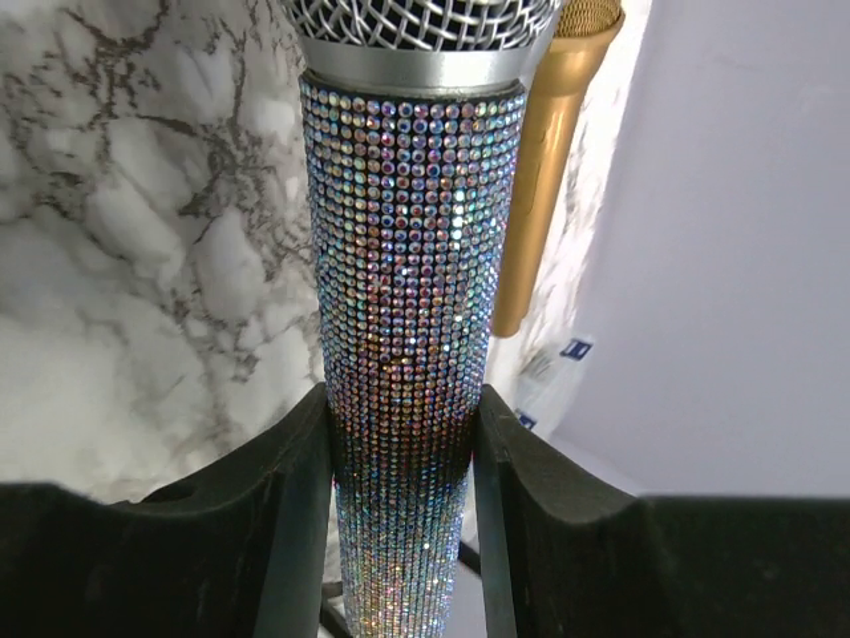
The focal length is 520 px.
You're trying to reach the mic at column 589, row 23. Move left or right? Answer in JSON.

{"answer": "right"}

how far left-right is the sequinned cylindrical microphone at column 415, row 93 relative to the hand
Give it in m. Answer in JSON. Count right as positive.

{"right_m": 0.004}

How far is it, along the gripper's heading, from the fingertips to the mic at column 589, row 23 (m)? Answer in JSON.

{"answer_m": 0.113}

